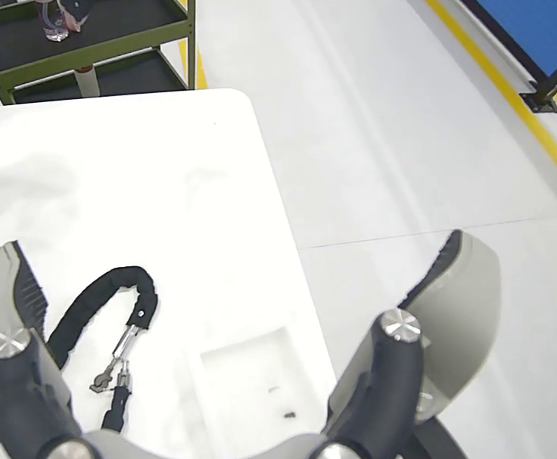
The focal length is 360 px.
Which lies at the greater depth: pixel 160,316 or pixel 379,112? Answer: Pixel 379,112 is further away.
Please tell me the depth of pixel 349,1 as seen from the camera. Answer: It's 216.7 centimeters away.
Point to the green cart, then give the depth in centimeters. Answer: 136,23, 108.8 centimeters
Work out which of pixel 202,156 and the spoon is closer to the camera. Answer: I can't spot any spoon.
depth of the lock Answer: I'd say 50.2 centimeters.
